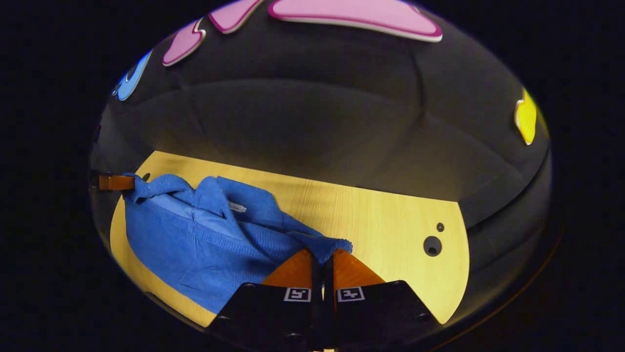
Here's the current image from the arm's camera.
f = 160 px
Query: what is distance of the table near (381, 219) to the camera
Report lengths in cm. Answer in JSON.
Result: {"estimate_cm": 26.5}
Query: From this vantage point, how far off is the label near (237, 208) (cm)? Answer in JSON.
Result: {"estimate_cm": 25.5}
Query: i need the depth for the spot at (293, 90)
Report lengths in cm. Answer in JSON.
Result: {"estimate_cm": 14.2}
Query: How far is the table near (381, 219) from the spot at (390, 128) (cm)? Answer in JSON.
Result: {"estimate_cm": 18.9}
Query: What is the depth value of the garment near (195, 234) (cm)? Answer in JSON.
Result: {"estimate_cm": 16.4}
